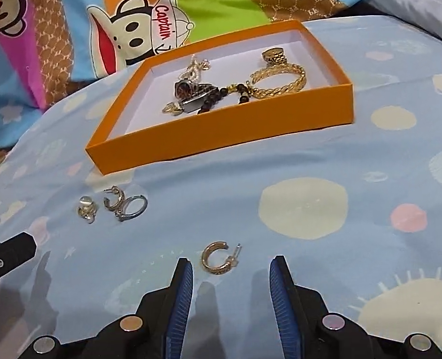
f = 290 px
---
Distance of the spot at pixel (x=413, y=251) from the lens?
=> 0.115 m
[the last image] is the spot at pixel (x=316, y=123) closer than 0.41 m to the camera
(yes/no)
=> yes
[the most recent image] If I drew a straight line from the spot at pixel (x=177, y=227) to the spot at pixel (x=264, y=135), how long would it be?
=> 0.089 m
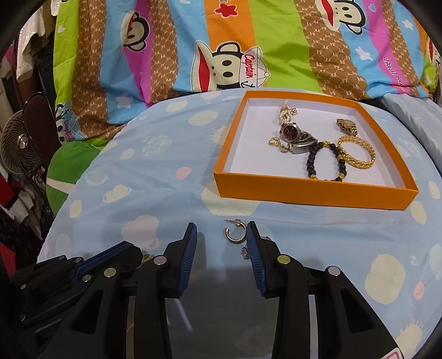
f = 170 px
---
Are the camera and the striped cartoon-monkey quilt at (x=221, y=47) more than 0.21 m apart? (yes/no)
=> yes
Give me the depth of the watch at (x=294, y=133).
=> 0.186 m
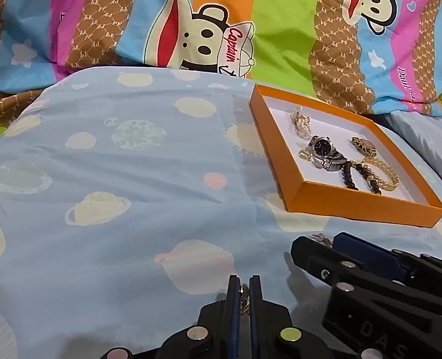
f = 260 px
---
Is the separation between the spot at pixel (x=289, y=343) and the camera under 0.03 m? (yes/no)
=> no
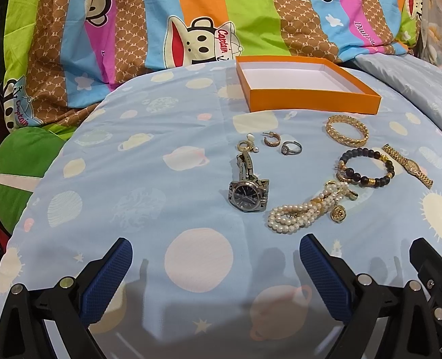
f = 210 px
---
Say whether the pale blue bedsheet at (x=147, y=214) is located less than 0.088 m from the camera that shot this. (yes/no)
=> no
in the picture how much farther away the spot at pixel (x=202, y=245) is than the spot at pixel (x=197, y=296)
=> 0.025 m
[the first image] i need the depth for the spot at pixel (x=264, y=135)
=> 0.207 m
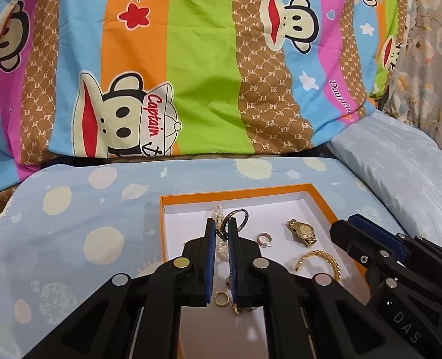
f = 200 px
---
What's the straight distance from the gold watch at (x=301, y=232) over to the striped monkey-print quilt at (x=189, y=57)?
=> 0.360 m
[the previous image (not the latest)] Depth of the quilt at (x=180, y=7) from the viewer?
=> 0.422 m
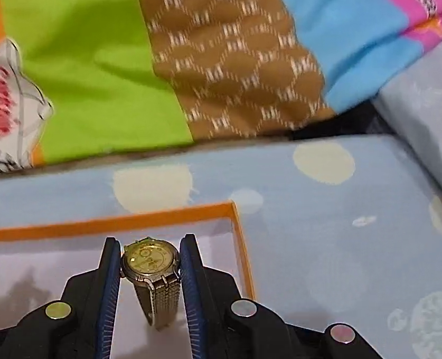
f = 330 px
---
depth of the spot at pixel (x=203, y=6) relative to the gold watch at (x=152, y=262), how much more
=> 0.167 m
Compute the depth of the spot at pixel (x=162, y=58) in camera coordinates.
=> 0.297 m
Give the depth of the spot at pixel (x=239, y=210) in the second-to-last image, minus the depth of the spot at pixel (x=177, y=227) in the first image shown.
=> 0.065 m
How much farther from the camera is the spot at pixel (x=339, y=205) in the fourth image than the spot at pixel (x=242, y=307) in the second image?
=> 0.049 m
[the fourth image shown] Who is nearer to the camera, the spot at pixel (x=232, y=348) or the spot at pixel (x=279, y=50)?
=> the spot at pixel (x=232, y=348)
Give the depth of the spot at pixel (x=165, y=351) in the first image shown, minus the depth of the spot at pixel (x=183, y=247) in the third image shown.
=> -0.083 m
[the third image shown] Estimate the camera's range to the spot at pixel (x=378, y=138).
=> 0.351 m
